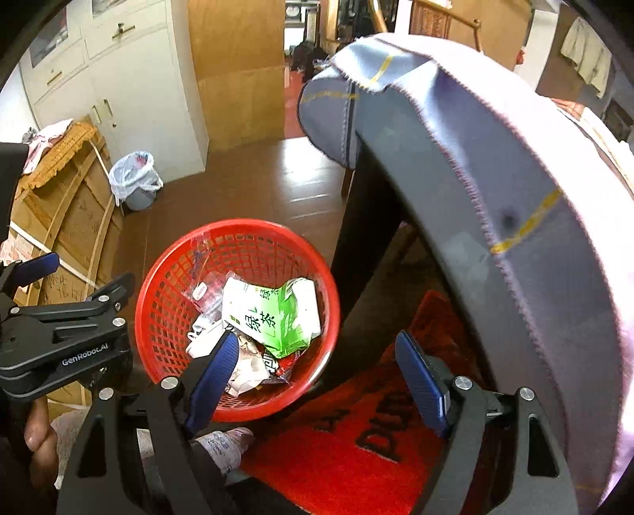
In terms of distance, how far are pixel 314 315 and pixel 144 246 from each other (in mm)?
1017

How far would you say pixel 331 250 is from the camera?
0.959 meters

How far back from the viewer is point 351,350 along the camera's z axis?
75.9 cm

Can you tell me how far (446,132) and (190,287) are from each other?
29.6 centimetres

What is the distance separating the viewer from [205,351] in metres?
0.240

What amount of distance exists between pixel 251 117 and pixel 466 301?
1598 millimetres

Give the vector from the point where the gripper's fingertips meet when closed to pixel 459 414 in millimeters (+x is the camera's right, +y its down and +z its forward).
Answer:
(42, 8, -73)

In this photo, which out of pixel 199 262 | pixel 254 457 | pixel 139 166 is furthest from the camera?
pixel 139 166

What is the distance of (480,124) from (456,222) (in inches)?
2.57

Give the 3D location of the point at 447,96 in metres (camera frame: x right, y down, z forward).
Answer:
(0.071, -0.096, 0.095)

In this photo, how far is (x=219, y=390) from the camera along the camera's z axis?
8.6cm

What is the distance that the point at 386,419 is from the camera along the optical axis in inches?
8.94

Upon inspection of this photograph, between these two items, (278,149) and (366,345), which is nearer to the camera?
(366,345)

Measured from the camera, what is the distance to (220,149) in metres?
1.293

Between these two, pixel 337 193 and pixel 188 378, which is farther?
pixel 337 193

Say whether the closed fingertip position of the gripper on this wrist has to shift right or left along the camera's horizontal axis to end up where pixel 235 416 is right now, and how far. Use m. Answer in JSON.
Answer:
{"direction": "left", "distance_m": 0.072}

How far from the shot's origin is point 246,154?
1269 mm

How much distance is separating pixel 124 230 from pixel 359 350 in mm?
1192

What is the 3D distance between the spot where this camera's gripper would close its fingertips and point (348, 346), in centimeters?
67.5

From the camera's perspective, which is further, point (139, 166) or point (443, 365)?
point (139, 166)

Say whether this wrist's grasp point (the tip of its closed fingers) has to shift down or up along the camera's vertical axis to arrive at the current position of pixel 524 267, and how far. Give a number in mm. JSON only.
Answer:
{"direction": "up", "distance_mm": 38}

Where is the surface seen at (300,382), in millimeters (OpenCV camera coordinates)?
(-15, 94, 187)

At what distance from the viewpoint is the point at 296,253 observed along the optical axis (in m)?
0.267

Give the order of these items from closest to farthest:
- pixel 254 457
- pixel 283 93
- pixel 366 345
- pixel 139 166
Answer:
pixel 254 457, pixel 366 345, pixel 139 166, pixel 283 93

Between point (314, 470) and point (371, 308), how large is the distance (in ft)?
2.317

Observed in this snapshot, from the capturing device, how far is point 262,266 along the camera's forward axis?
31.6cm

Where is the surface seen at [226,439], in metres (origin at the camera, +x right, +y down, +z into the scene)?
(-0.076, 0.140, 0.154)
